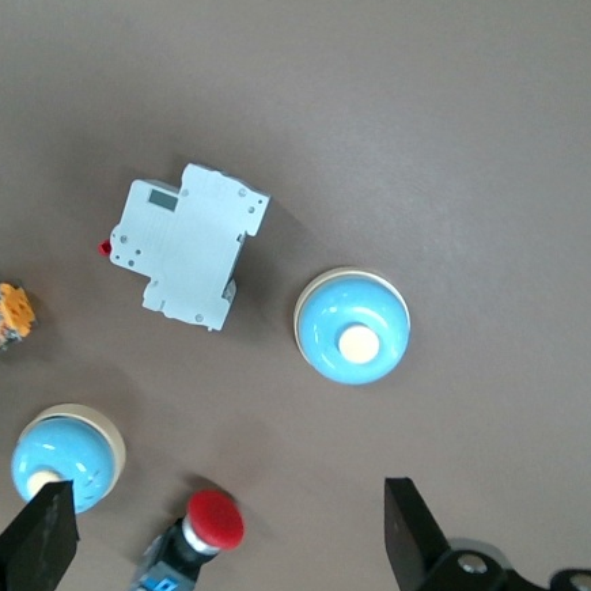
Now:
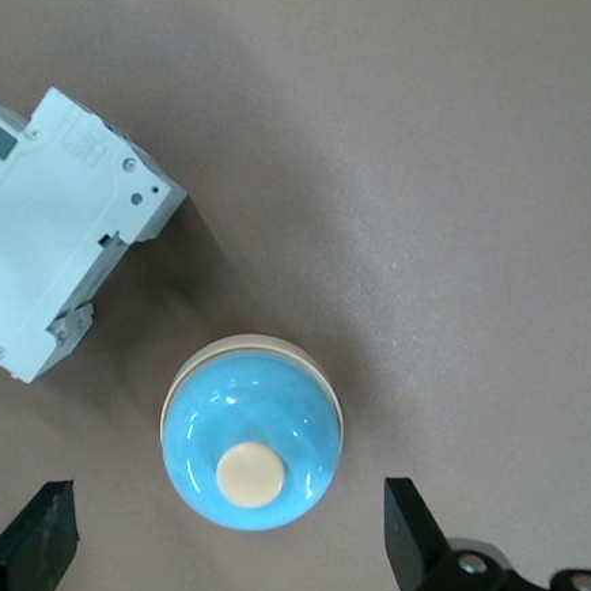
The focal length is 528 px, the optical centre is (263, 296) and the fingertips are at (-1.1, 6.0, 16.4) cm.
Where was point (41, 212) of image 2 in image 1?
[201, 233]
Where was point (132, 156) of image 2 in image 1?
[242, 187]
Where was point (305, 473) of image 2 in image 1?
[390, 339]
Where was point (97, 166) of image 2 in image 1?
[224, 199]
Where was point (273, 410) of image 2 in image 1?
[361, 307]
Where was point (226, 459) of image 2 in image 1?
[342, 341]
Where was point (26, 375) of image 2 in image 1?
[217, 326]
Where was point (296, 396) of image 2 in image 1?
[373, 296]
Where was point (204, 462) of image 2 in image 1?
[331, 346]
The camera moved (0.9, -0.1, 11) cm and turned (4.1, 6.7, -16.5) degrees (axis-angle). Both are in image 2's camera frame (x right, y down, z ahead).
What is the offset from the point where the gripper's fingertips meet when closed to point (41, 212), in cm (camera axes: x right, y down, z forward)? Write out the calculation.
In image 1: (201, 233)
Lens distortion: small
Corrected for the turn = (201, 233) rotated by (-4.1, -6.7, 16.5) degrees = (154, 246)
Parallax in x = 154 - 41 = 113 px
Pixels from centre = 154 - 263 = -109 px
Depth = (focal length * move right - pixels from centre * move ahead) / parallax = (528 * 0.9 - (-109) * 11) / 113 = (475.2 - (-1199)) / 113 = 1674.2 / 113 = 14.8 cm
Right of the camera = (x - centre x) * depth / focal length = (41 - 263) * 14.8 / 528 = -6.2 cm
Down from the camera = (y - centre y) * depth / focal length = (212 - 296) * 14.8 / 528 = -2.4 cm
From the fingertips = (right, down, depth) - fingertips = (-6.2, -2.4, 14.8) - (-1.1, 6.0, 16.4) = (-5.1, -8.4, -1.6) cm
Between the fingers? no
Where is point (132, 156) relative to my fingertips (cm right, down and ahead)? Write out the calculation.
In image 1: (242, 187)
Lens distortion: small
Corrected for the turn = (242, 187) rotated by (-4.1, -6.7, 16.5) degrees = (208, 214)
Parallax in x = 208 - 132 = 76 px
Pixels from centre = 208 - 263 = -55 px
Depth = (focal length * move right - pixels from centre * move ahead) / parallax = (528 * 0.9 - (-55) * 11) / 76 = (475.2 - (-605)) / 76 = 1080.2 / 76 = 14.2 cm
Right of the camera = (x - centre x) * depth / focal length = (132 - 263) * 14.2 / 528 = -3.5 cm
Down from the camera = (y - centre y) * depth / focal length = (156 - 296) * 14.2 / 528 = -3.8 cm
From the fingertips = (right, down, depth) - fingertips = (-3.5, -3.8, 14.2) - (-1.1, 6.0, 16.4) = (-2.4, -9.8, -2.2) cm
Between the fingers? no
